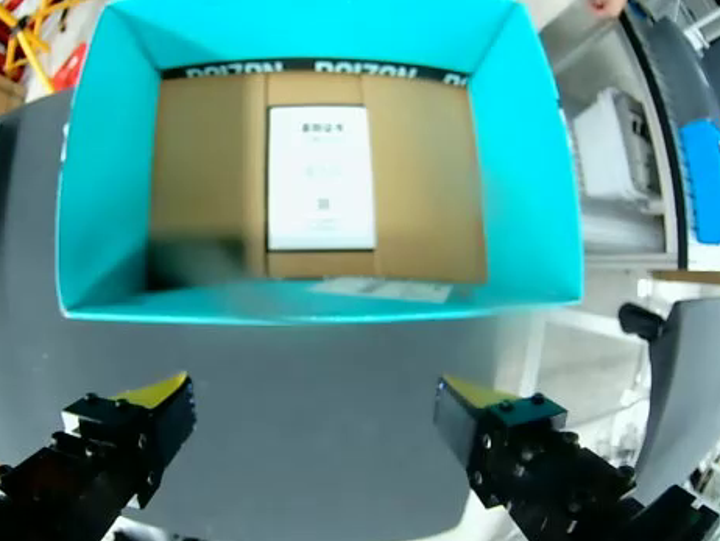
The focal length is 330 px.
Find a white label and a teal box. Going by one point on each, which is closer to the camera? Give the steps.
White label: pixel (321, 208), depth ≈ 34.5 cm
Teal box: pixel (463, 30), depth ≈ 25.0 cm
Compare the depths: 25.0 < 34.5
Closer to the camera: teal box
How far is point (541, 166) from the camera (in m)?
0.230
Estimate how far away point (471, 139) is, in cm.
34.1
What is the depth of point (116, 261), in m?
0.269
